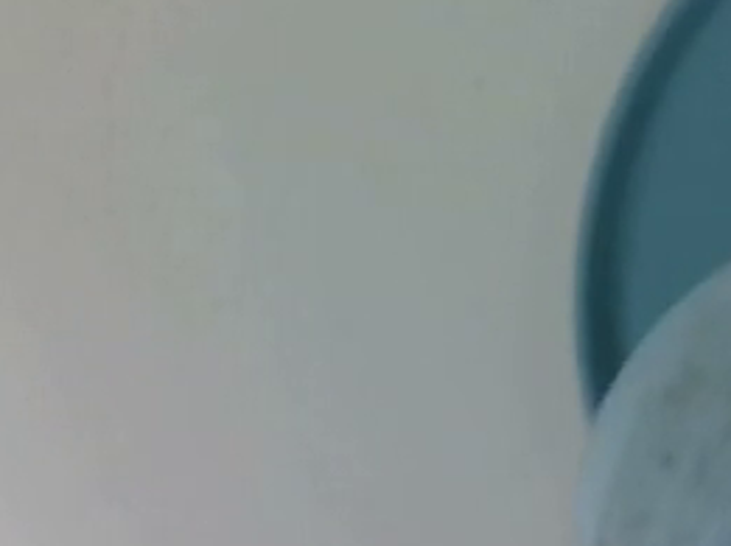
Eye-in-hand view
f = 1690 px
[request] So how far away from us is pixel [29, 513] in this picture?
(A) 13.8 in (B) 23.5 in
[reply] (A) 13.8 in
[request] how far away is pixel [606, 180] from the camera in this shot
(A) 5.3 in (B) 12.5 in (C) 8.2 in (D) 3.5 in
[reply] (B) 12.5 in
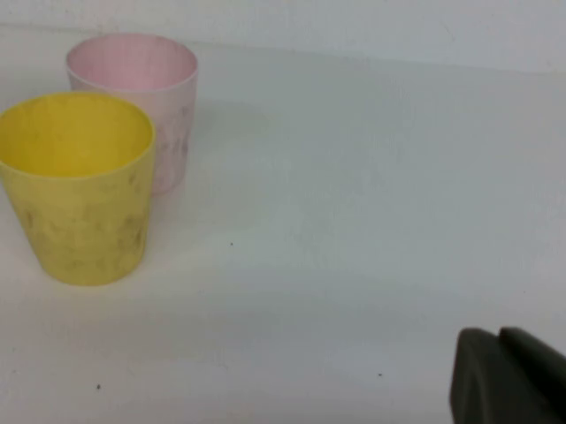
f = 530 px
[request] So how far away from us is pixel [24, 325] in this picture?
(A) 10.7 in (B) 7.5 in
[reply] (A) 10.7 in
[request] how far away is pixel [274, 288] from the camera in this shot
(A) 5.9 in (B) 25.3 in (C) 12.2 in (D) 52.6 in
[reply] (C) 12.2 in
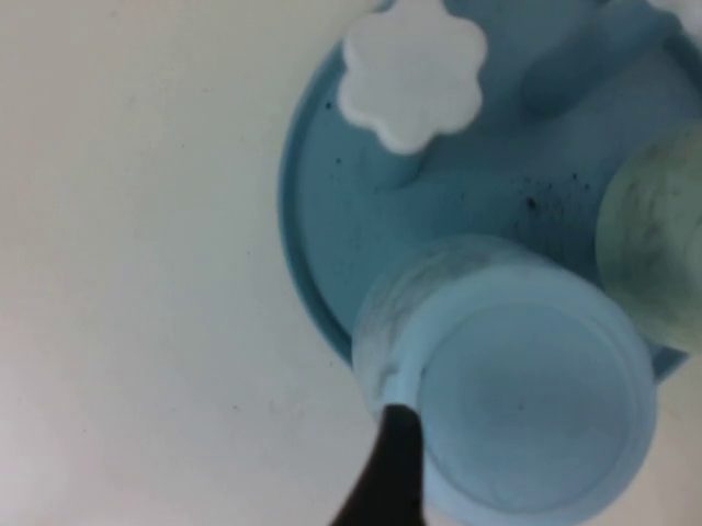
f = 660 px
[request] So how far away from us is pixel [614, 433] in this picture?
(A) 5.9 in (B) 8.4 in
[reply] (A) 5.9 in
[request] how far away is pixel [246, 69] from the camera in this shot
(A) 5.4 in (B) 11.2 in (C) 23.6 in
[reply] (B) 11.2 in
